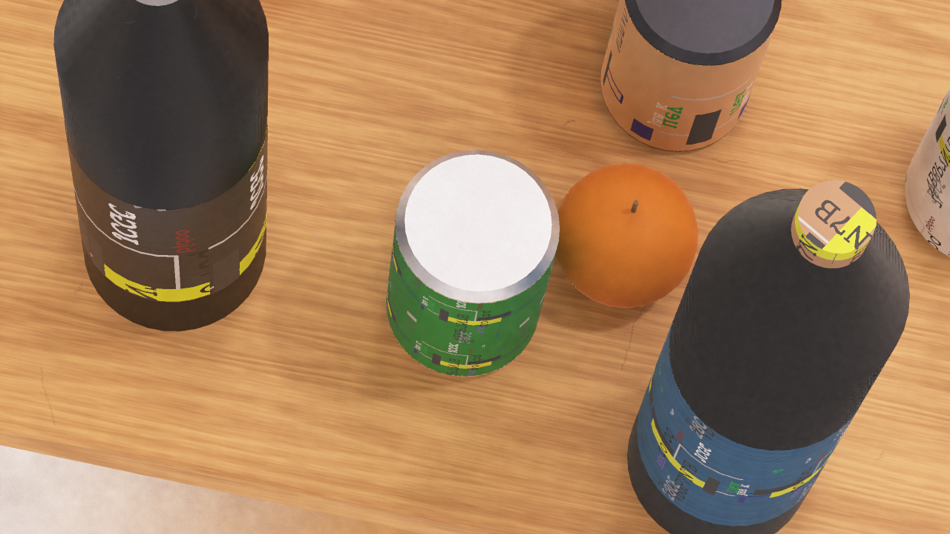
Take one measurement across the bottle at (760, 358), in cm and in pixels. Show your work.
Physical span ~ 8.6 cm
Edges: (672, 324), (863, 398)
Span in pixels = sqrt((863 - 672)**2 + (398 - 324)**2) = 205 px
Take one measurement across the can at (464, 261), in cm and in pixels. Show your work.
Physical span ~ 7.2 cm
Edges: (392, 244), (547, 282)
Span in pixels = sqrt((547 - 392)**2 + (282 - 244)**2) = 160 px
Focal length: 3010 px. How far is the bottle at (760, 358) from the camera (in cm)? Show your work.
Depth = focal length * physical span / span in pixels = 3010 * 8.6 / 205 = 126.3 cm
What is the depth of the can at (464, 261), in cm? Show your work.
Depth = focal length * physical span / span in pixels = 3010 * 7.2 / 160 = 135.4 cm
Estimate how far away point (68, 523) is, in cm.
226.7
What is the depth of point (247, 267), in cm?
140.8
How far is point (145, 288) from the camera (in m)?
1.39
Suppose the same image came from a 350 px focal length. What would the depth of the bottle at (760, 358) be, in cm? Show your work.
Depth = focal length * physical span / span in pixels = 350 * 8.6 / 205 = 14.7 cm
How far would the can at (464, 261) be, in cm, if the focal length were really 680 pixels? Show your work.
Depth = focal length * physical span / span in pixels = 680 * 7.2 / 160 = 30.6 cm
